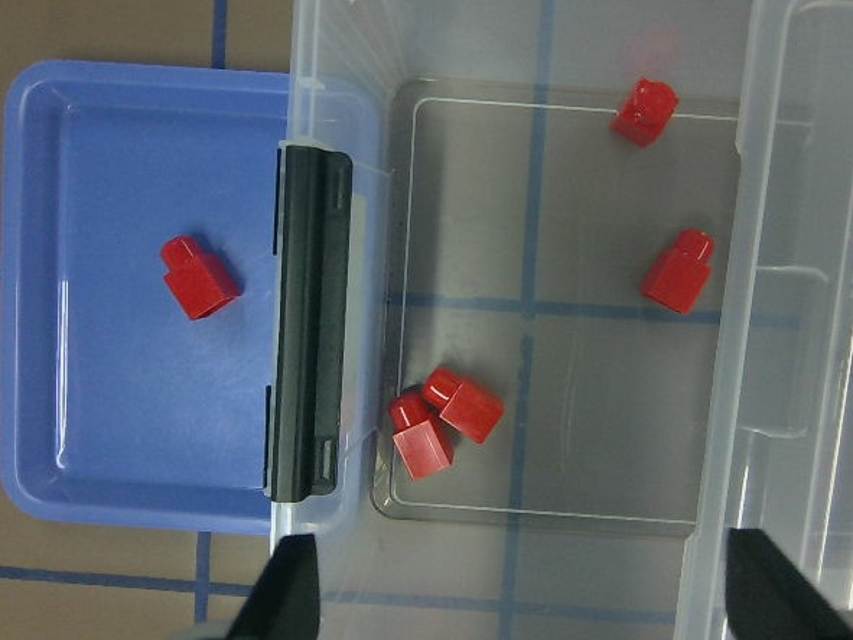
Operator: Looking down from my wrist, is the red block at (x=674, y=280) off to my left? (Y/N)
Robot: N.
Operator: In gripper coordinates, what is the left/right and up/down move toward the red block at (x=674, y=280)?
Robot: Shift 125 mm to the right and 40 mm up.
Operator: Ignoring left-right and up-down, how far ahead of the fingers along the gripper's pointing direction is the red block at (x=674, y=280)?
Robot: 296 mm from the fingertips.
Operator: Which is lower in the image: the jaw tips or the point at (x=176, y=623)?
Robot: The point at (x=176, y=623) is lower in the image.
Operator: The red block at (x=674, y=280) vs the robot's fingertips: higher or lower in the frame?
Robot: The red block at (x=674, y=280) is higher in the frame.
